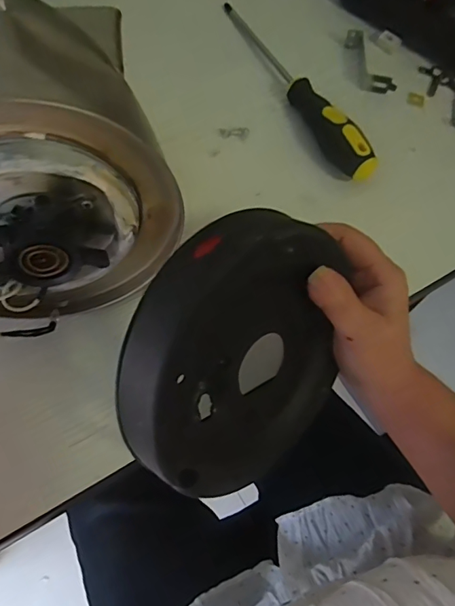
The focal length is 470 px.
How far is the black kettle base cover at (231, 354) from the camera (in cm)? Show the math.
Edges: (231, 212), (231, 493)
Real span parallel to the image plane ~ 14.6 cm
Apparent span = 493 - 212 = 281 px
Distance from the camera = focal length * real span / apparent span = 470 * 14.6 / 281 = 24.4 cm
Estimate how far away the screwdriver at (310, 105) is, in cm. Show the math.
Edges: (225, 12), (377, 165)
Real span parallel to the image plane ~ 18.2 cm
Apparent span = sqrt((377 - 225)**2 + (165 - 12)**2) = 216 px
Distance from the camera = focal length * real span / apparent span = 470 * 18.2 / 216 = 39.6 cm
